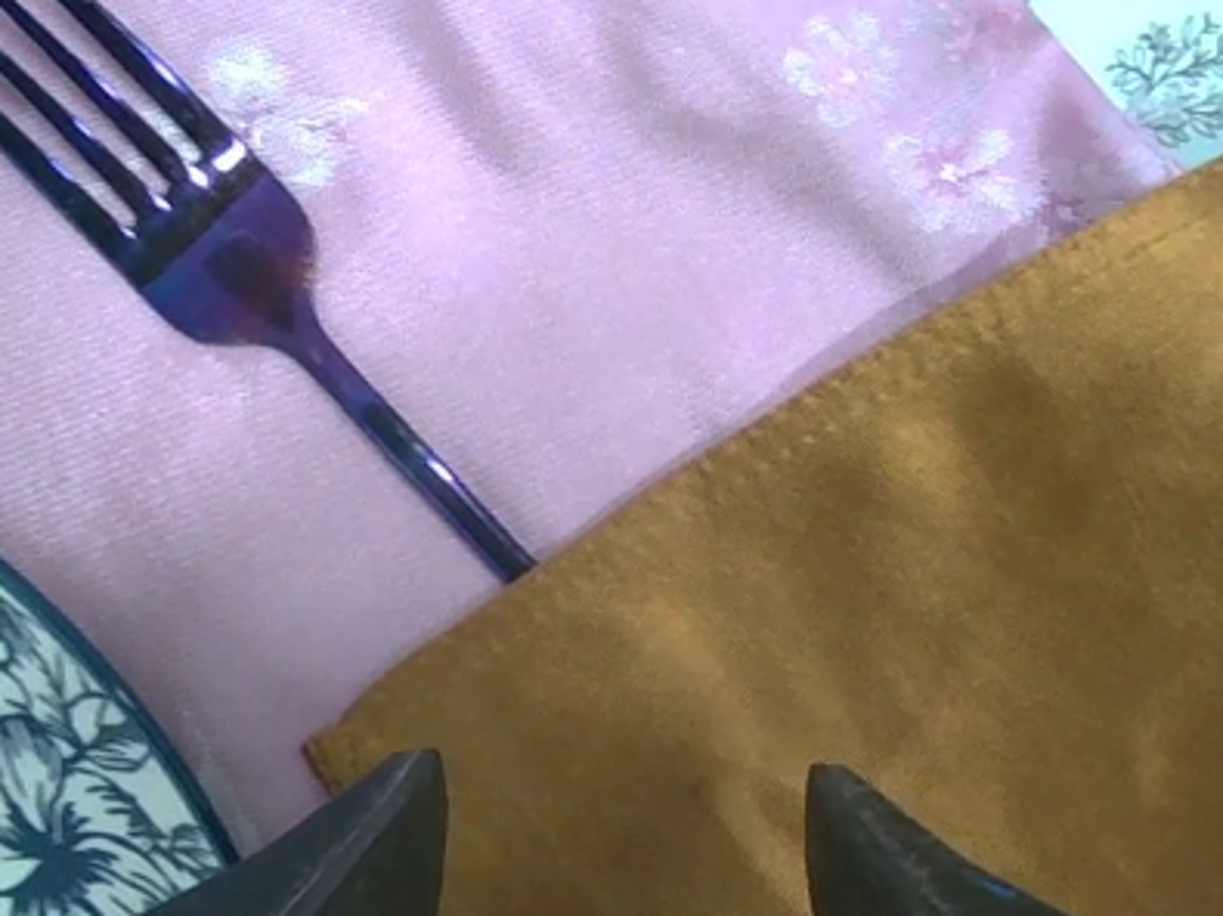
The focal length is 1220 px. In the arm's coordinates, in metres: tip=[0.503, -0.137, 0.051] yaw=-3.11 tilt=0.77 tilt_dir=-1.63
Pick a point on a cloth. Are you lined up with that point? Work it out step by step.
Cloth: pixel (1202, 567)
Spot straight below the gripper: (610, 748)
Error right in the picture ≈ 0.078 m
Error up in the picture ≈ 0.027 m
Picture right, in the arm's axes = (cos(yaw), sin(yaw)) = (cos(-3.11), sin(-3.11)) = (-1.000, -0.032)
Picture up, in the arm's axes = (-sin(yaw), cos(yaw)) = (0.032, -1.000)
Move = error right * picture right + error up * picture up = 0.078 * (-1.000, -0.032) + 0.027 * (0.032, -1.000) = (-0.077, -0.029) m
Target = tip + move = (0.503, -0.137) + (-0.077, -0.029) = (0.426, -0.166) m
Length of the move = sqrt((-0.077)^2 + (-0.029)^2) = 0.082 m
Lined up (within 0.02 m)? 0.082 >= 0.02, so no
